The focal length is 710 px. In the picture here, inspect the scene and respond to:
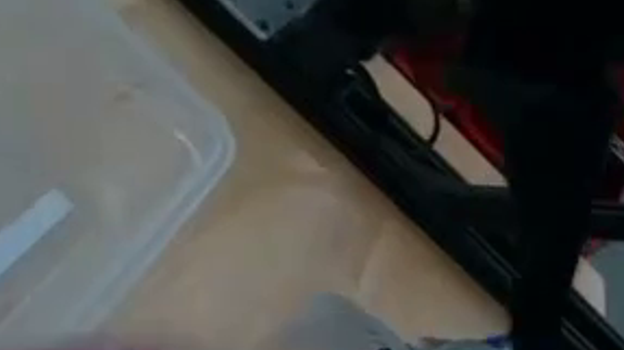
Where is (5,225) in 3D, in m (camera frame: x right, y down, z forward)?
(-0.126, 0.021, 0.297)

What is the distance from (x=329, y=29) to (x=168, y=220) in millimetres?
214

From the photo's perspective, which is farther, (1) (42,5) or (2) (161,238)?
(1) (42,5)

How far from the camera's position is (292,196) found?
439 millimetres

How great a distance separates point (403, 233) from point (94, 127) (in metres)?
0.225

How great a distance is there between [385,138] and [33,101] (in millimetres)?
251

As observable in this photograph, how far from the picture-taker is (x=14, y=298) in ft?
0.912

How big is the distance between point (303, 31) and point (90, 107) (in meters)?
0.185

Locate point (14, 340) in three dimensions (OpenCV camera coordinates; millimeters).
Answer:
(-112, 63, 266)

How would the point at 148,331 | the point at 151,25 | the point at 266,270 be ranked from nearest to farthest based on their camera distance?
the point at 148,331
the point at 266,270
the point at 151,25

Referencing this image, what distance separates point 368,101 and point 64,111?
0.782ft

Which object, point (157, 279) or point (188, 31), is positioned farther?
point (188, 31)

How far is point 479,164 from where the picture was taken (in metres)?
0.645

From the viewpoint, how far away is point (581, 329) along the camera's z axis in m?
0.554

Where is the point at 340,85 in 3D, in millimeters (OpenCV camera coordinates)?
(21, -61, 508)

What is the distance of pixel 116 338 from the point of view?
0.968ft

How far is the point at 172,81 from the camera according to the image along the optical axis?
0.433m

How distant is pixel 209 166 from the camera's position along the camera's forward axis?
0.392 metres

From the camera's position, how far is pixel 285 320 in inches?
14.41

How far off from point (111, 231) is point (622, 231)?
332mm

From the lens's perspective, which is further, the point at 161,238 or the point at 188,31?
the point at 188,31

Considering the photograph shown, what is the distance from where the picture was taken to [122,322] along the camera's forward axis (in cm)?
30.1

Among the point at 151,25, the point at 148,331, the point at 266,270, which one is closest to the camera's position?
the point at 148,331
